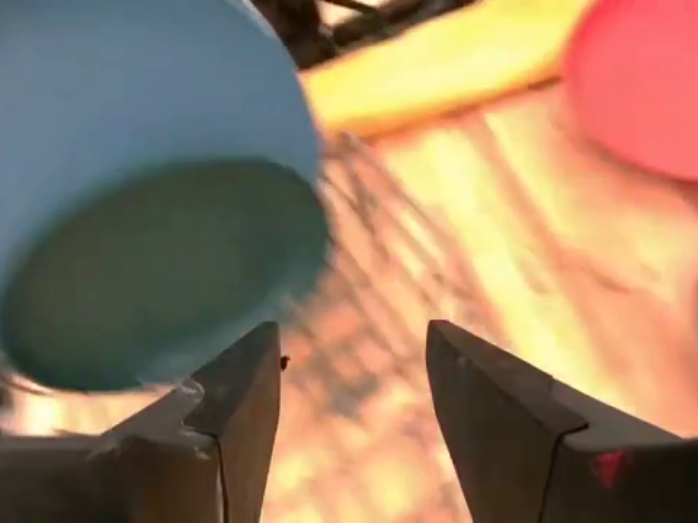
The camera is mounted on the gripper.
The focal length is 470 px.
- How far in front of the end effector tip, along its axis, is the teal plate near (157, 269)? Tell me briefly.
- Something like 16.4 centimetres.
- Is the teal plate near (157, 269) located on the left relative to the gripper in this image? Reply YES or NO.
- YES
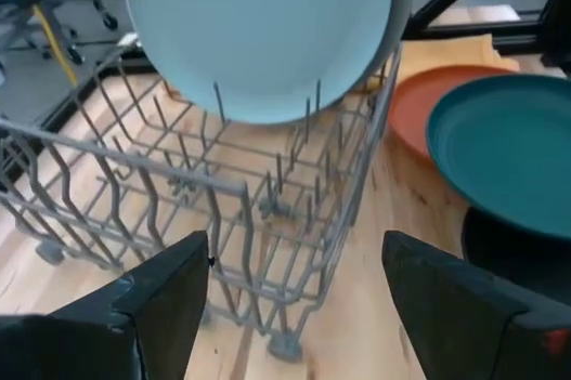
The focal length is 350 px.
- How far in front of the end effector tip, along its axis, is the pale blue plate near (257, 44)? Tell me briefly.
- Something like 32.3 centimetres.
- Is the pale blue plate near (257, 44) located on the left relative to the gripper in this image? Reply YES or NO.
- YES
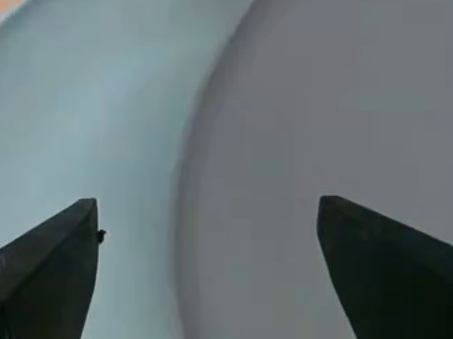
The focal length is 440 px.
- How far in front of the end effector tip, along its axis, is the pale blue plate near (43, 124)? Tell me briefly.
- Something like 8.1 centimetres.
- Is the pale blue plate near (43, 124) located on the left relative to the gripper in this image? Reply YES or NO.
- YES
